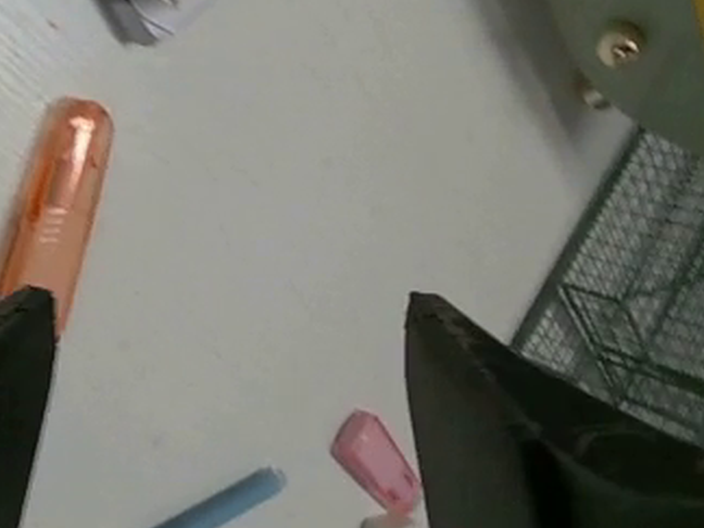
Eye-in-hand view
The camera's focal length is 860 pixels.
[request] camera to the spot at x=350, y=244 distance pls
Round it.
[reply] 16 inches.
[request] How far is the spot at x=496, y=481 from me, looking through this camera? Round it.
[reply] It's roughly 4 inches from the lens.
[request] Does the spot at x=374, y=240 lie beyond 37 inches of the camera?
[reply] no
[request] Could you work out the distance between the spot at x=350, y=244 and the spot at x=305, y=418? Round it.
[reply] About 3 inches.
